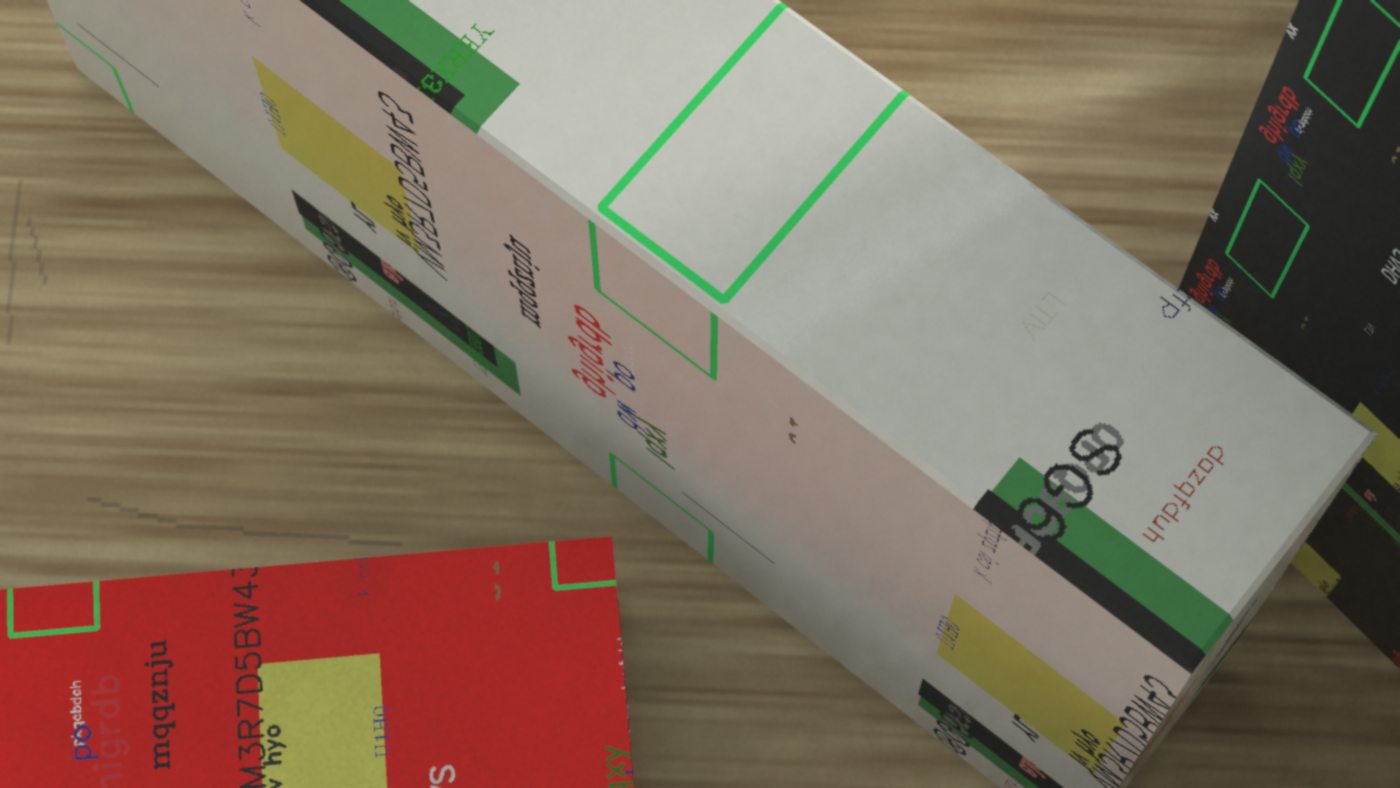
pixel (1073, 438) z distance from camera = 0.323 meters
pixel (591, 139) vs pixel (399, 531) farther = Pixel (399, 531)
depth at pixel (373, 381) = 0.432 meters
